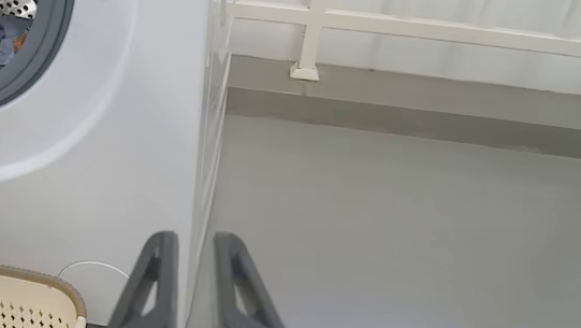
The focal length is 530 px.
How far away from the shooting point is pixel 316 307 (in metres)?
0.713

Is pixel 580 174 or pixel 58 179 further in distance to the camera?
pixel 580 174

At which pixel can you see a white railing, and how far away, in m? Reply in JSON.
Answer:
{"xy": [512, 44], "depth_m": 1.198}

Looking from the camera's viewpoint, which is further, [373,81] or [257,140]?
[373,81]

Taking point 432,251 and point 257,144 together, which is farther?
point 257,144

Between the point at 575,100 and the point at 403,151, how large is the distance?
1.471ft

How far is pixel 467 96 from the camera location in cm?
124.0

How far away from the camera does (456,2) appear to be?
1189 mm

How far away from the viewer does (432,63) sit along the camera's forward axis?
1.285 m

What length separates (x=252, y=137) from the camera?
3.558 ft

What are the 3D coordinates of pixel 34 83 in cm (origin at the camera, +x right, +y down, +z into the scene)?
(-24.0, -7.7, 46.5)

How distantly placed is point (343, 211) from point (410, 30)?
1.541 ft

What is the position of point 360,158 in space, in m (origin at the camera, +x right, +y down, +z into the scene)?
(0.132, -0.010, 1.078)

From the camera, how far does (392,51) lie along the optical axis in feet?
4.142

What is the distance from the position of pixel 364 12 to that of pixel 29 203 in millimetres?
876

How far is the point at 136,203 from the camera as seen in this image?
50.5 cm

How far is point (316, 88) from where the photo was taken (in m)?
1.154

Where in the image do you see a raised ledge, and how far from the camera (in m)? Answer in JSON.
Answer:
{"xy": [512, 129], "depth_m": 1.170}

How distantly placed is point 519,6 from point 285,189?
662mm
